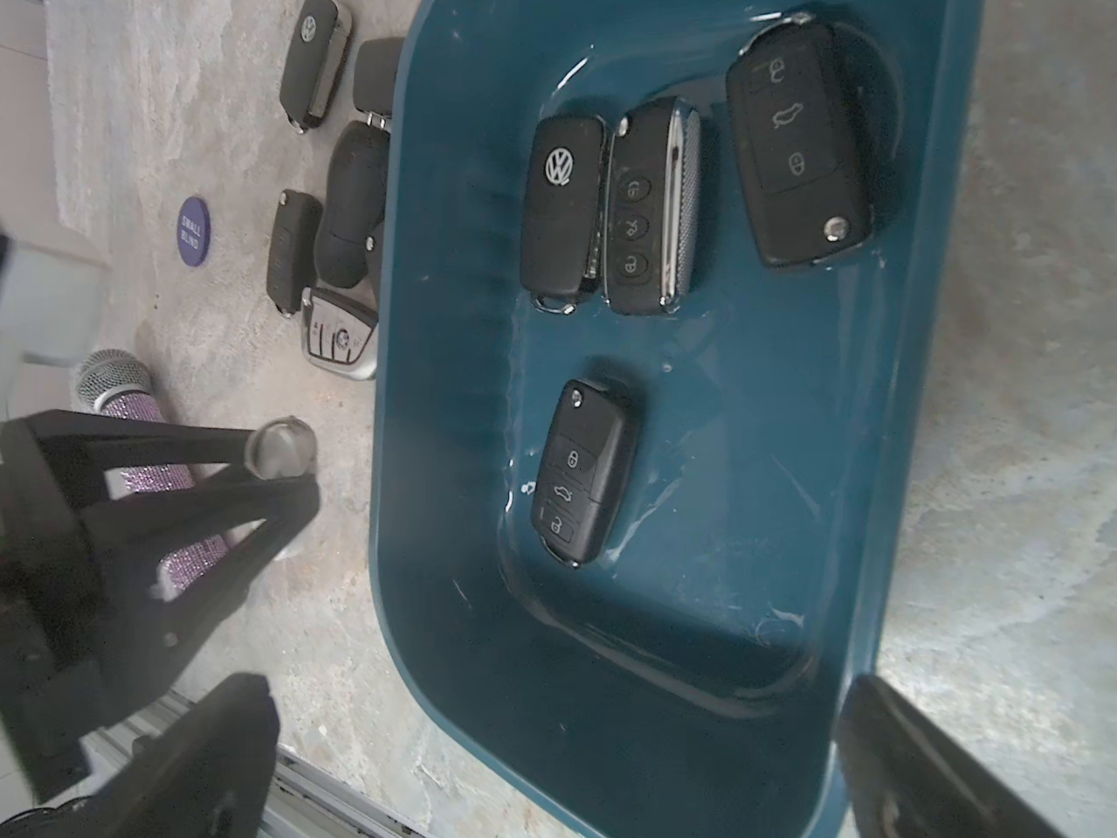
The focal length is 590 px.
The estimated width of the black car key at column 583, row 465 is 1.3 inches.
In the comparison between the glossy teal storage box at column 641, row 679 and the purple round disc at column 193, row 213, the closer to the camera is the glossy teal storage box.
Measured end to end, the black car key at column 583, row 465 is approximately 2.5 inches.
